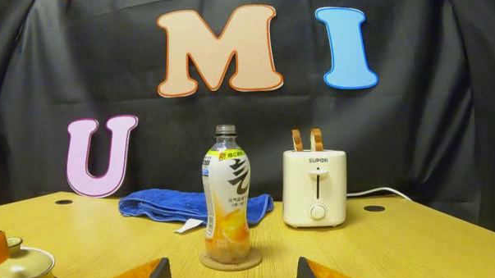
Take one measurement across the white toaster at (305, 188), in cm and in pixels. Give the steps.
Real span ~ 12.4 cm
Edges: (283, 188), (346, 188)
Span in pixels = 346 - 283 = 63 px
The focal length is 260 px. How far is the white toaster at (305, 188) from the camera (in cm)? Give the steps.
Depth = focal length * real span / span in pixels = 260 * 12.4 / 63 = 51.2 cm
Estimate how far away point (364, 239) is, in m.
0.41
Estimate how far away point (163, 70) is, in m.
0.77
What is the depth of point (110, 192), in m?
0.78
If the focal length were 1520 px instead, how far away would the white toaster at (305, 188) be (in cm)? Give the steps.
Depth = focal length * real span / span in pixels = 1520 * 12.4 / 63 = 299.2 cm
